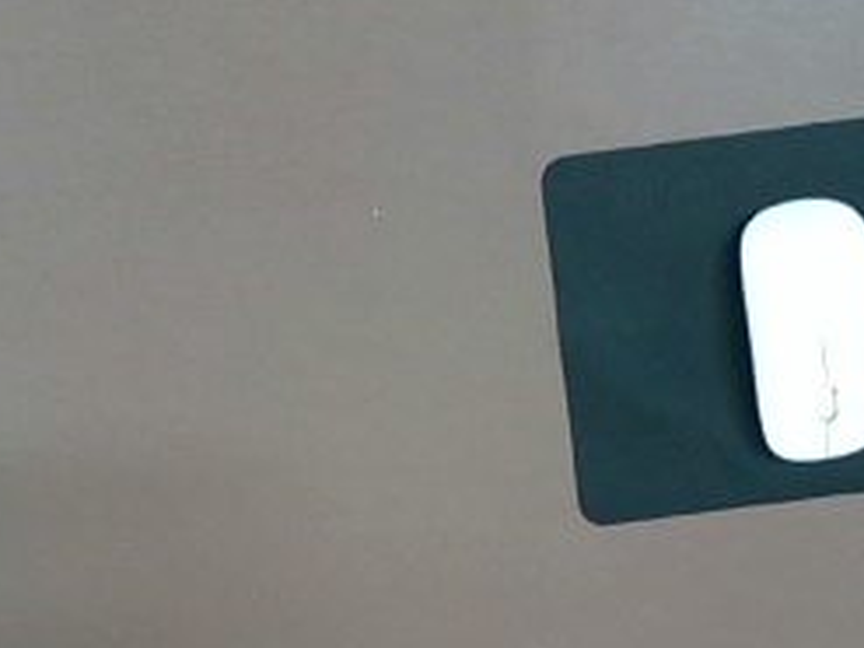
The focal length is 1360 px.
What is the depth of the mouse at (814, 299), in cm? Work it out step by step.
True span ≈ 11.1 cm
Edges: (802, 202), (834, 456)
Apparent span = √((834 - 802)² + (456 - 202)²) = 256 px
Depth = focal length × true span / apparent span = 1360 × 11.1 / 256 = 59.0 cm
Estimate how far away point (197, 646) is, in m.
0.616
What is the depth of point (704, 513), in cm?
60.4
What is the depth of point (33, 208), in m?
0.580
